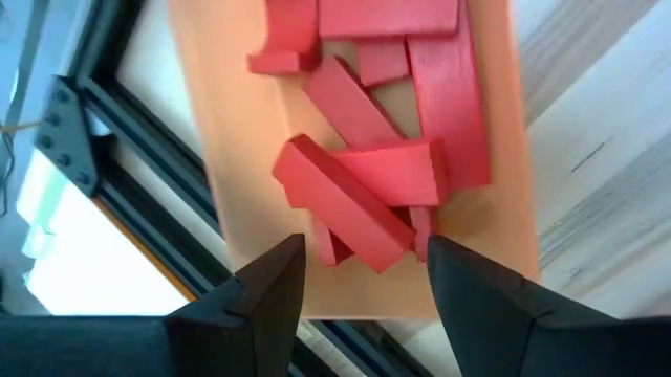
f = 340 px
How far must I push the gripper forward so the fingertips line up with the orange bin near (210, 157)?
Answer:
0.050 m
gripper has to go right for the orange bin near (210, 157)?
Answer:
nope
